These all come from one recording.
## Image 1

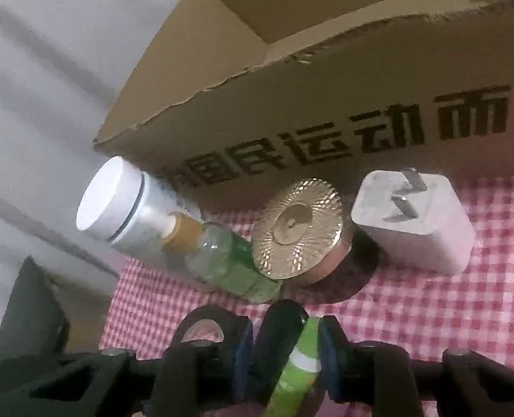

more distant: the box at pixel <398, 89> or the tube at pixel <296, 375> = box
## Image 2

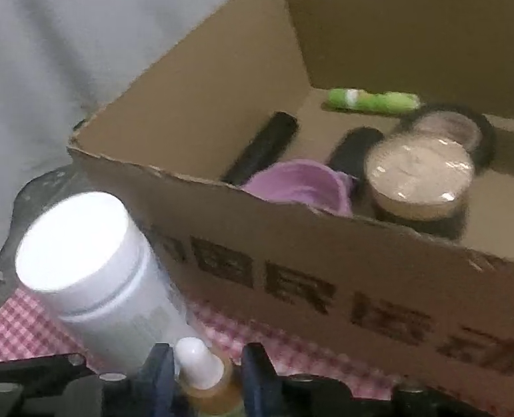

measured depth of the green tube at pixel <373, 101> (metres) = 0.341
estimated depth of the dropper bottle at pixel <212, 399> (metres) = 0.124
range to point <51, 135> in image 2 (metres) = 1.206
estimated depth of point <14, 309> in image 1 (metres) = 0.798
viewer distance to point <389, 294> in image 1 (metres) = 0.192
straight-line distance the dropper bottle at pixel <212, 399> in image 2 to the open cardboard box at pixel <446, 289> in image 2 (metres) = 0.075
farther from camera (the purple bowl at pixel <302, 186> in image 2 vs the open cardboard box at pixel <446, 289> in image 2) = purple bowl
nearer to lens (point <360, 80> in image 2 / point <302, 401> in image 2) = point <302, 401> in image 2
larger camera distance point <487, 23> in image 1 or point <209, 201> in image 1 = point <209, 201> in image 1
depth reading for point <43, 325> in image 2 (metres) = 0.292
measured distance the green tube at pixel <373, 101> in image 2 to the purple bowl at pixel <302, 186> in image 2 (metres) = 0.097
